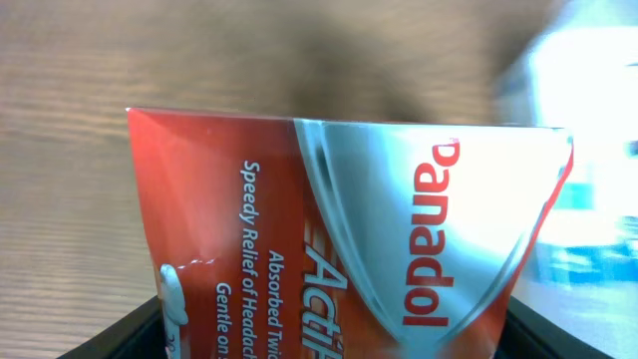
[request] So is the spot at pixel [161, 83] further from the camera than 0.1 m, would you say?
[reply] yes
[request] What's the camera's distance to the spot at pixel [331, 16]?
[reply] roughly 31.5 cm
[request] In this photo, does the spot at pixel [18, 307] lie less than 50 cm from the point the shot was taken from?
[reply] yes
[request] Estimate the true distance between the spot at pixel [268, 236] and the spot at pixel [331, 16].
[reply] roughly 30.8 cm
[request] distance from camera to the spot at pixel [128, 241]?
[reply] roughly 26.3 cm
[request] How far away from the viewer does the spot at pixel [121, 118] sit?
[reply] roughly 28.4 cm
